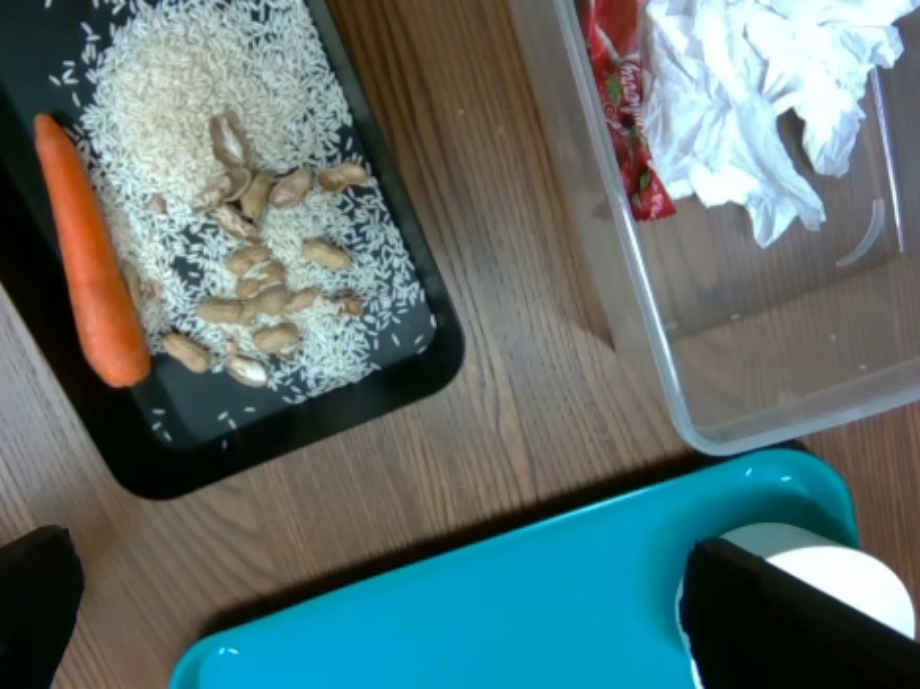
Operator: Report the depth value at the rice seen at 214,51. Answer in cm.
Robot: The depth is 29.7 centimeters.
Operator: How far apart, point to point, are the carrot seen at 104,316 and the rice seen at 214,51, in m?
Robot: Best guess: 0.136 meters.
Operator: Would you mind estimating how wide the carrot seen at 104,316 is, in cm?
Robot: Probably around 2.3 centimeters.
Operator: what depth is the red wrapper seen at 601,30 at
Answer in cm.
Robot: Depth: 27.3 centimeters.
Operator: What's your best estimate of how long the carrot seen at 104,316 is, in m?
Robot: Somewhere around 0.135 meters.
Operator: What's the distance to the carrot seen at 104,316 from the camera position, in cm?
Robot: 30.7 centimeters from the camera.
